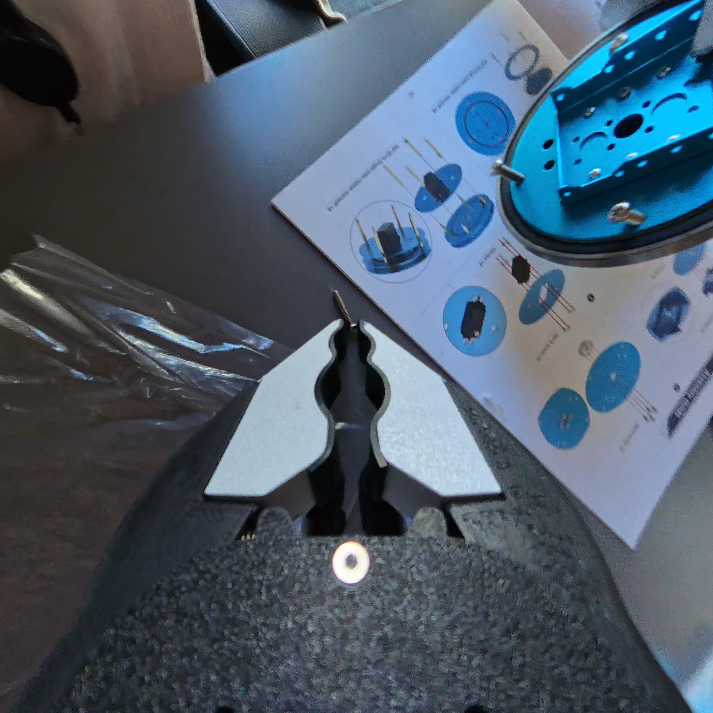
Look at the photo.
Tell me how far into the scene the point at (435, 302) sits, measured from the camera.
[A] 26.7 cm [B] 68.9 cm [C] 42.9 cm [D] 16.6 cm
[D]
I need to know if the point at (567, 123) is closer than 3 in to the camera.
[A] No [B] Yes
[A]
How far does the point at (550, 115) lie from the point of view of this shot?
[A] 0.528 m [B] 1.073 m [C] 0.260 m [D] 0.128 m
[D]
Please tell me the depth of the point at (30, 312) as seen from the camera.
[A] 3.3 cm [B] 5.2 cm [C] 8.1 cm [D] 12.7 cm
[D]
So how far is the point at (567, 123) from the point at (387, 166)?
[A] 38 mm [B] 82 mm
[B]
